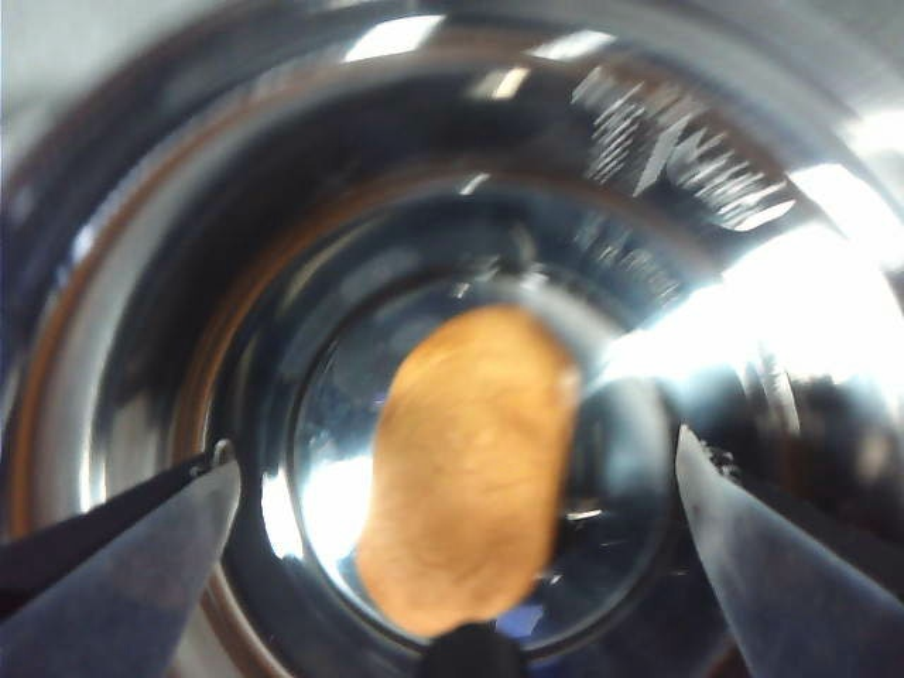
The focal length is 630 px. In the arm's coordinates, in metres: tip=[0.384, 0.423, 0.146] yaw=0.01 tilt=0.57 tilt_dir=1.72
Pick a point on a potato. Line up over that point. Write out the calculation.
Potato: at (469, 465)
Going straight down, the gripper lands at: (470, 460)
Offset right in the picture ≈ 0.000 m
Offset up in the picture ≈ -0.001 m
Picture right, in the arm's axes = (cos(yaw), sin(yaw)) = (cos(0.01), sin(0.01)) = (1.000, 0.010)
Picture up, in the arm's axes = (-sin(yaw), cos(yaw)) = (-0.010, 1.000)
Move = offset right × picture right + offset up × picture up = 0.000 × (1.000, 0.010) + (-0.001) × (-0.010, 1.000) = (0.000, -0.001) m
Goal = tip + move = (0.384, 0.423) + (0.000, -0.001) = (0.384, 0.422) m
Distance to move = √(0.000² + (-0.001)²) = 0.001 m
Already lined up (within 0.02 m)? 0.001 < 0.02, so yes
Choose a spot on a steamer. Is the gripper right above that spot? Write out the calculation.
Steamer: at (708, 182)
Going straight down, the gripper lands at: (470, 460)
Offset right in the picture ≈ 0.062 m
Offset up in the picture ≈ 0.073 m
Picture right, in the arm's axes = (cos(yaw), sin(yaw)) = (cos(0.01), sin(0.01)) = (1.000, 0.010)
Picture up, in the arm's axes = (-sin(yaw), cos(yaw)) = (-0.010, 1.000)
Move = offset right × picture right + offset up × picture up = 0.062 × (1.000, 0.010) + 0.073 × (-0.010, 1.000) = (0.061, 0.074) m
Goal = tip + move = (0.384, 0.423) + (0.061, 0.074) = (0.445, 0.497) m
Distance to move = √(0.061² + 0.074²) = 0.096 m
Lined up (within 0.02 m)? 0.096 ≥ 0.02, so no
